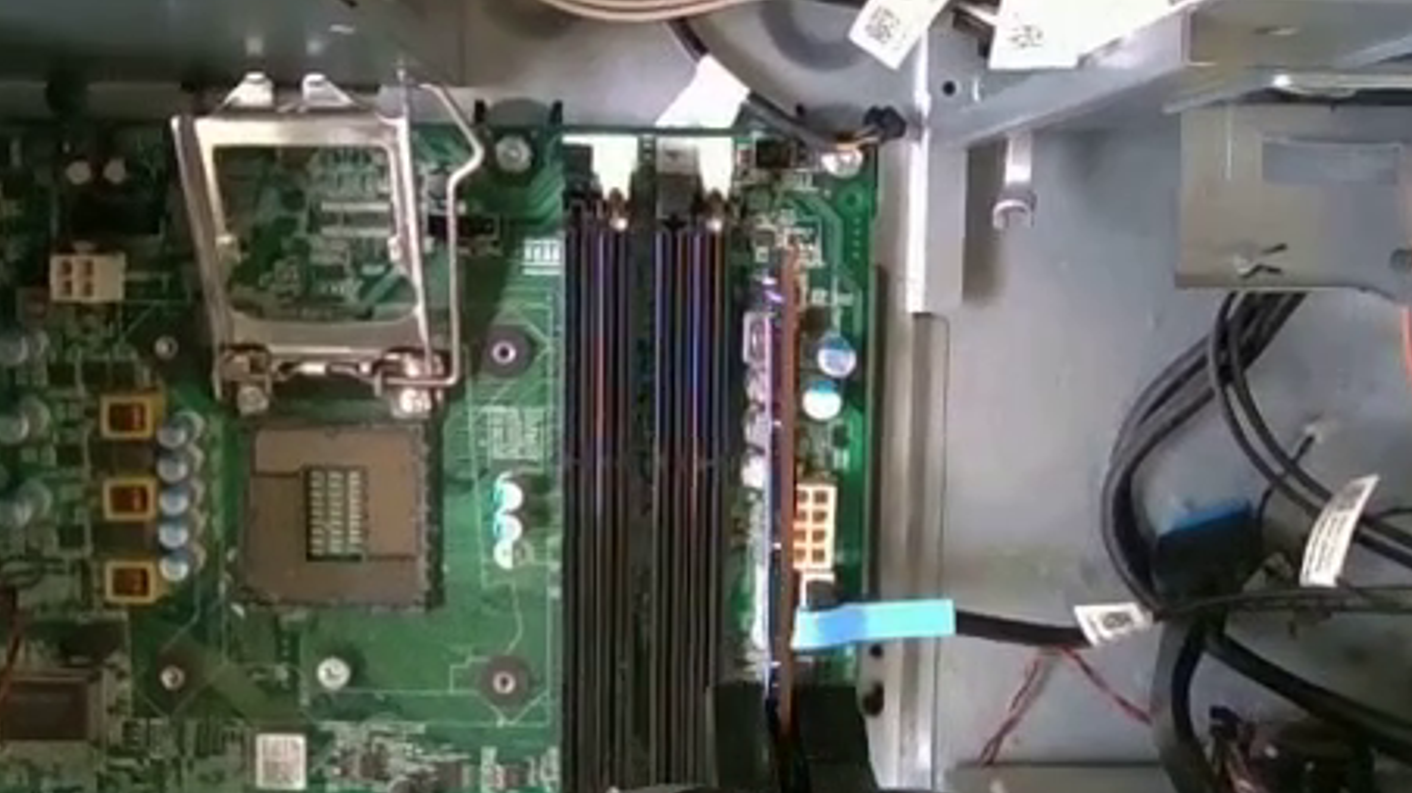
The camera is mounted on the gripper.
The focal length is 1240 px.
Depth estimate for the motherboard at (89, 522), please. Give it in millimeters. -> The depth is 275 mm.
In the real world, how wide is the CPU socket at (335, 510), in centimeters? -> Around 3.9 cm across.
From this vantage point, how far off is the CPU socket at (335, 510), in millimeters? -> I'd estimate 275 mm.
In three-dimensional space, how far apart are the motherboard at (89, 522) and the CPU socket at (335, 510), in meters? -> Estimated: 0.056 m.
